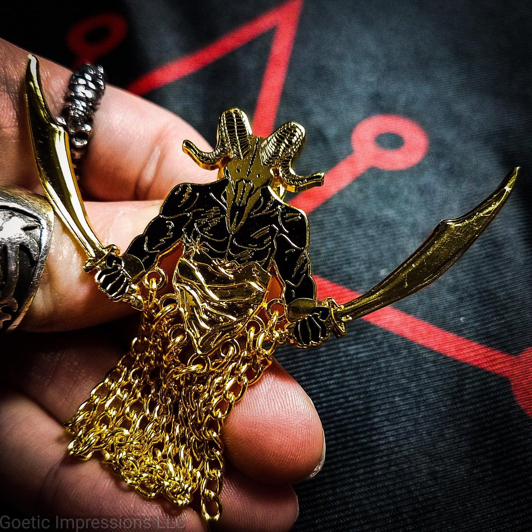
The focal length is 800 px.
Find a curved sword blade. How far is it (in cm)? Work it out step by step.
Position in the image: (57, 164)
Edge pixels: (28, 56), (92, 258)
Apparent span = √((92 − 28)² + (258 − 56)²) = 212 px
Physical span ≈ 3.1 cm
Depth = focal length × physical span / apparent span = 800 × 3.1 / 212 = 11.7 cm
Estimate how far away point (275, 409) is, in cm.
11.0
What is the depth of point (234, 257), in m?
0.113
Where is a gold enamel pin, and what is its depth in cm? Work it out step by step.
Position in the image: (212, 298)
Edge pixels: (85, 458), (313, 175)
Apparent span = √((313 − 85)² + (458 − 175)²) = 363 px
Physical span ≈ 5.1 cm
Depth = focal length × physical span / apparent span = 800 × 5.1 / 363 = 11.2 cm
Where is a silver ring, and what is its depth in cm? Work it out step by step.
Position in the image: (82, 107)
Edge pixels: (74, 165), (89, 65)
Apparent span = √((89 − 74)² + (165 − 65)²) = 101 px
Physical span ≈ 1.6 cm
Depth = focal length × physical span / apparent span = 800 × 1.6 / 101 = 12.7 cm
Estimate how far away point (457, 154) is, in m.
0.151
